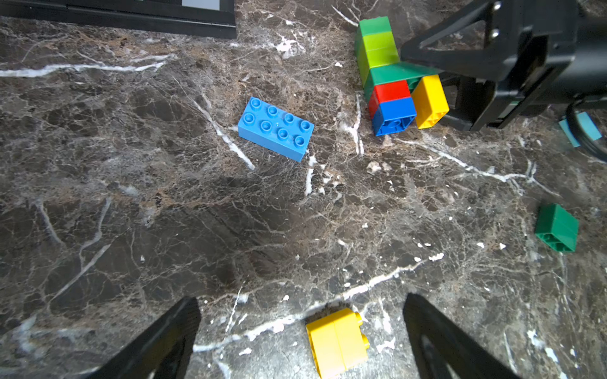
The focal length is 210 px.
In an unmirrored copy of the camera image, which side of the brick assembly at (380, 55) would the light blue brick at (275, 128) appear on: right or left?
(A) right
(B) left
(B)

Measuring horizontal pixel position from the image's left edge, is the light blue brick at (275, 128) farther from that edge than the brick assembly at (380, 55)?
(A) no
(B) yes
(A)

